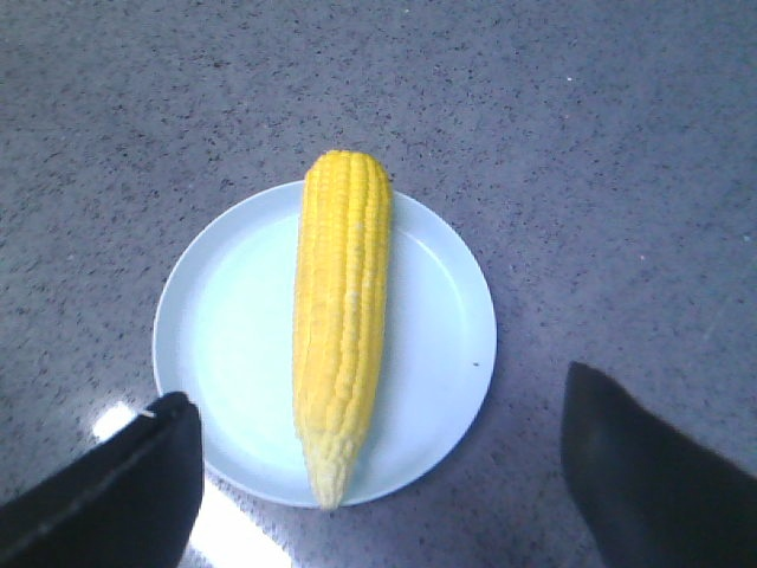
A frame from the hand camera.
> Is the corn more than 3.1 cm wide from edge to edge? Write 1 for yes and 0 for no.
1
> Holding the camera still, in which sideways direction must the plate at pixel (221, 334) be moved to be centred in the image?
Right
> In the photo, does the plate at pixel (221, 334) lie right or left of the corn?
Left
